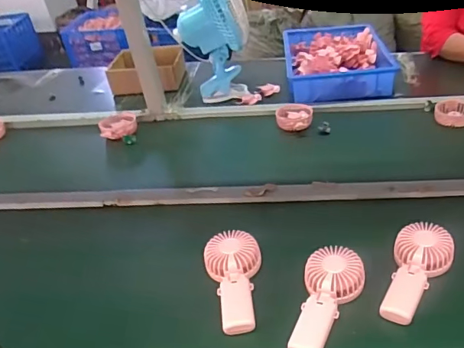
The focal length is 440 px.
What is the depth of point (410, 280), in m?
0.637
